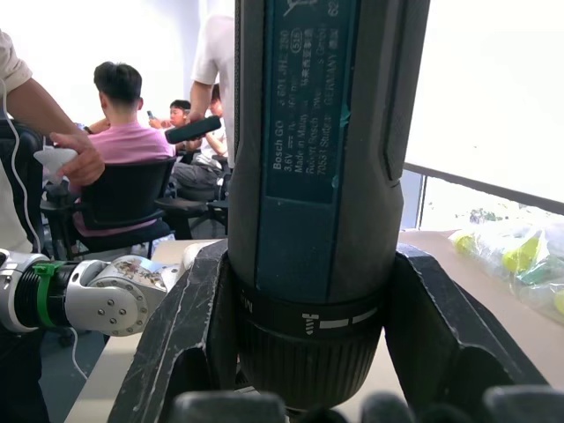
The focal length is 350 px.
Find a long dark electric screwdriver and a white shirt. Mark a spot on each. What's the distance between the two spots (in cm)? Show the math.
Long dark electric screwdriver: pixel (328, 68), depth ≈ 5.7 cm
White shirt: pixel (14, 70), depth ≈ 63.2 cm
Offset in the image plane ≈ 55.5 cm
Depth offset = 63.2 − 5.7 = 57.5 cm
Distance = √(offset in the image plane² + depth offset²) = √(55.5² + 57.5²) = 79.9 cm
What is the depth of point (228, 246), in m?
0.078
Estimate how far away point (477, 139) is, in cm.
96.8
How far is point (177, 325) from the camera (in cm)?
6.1
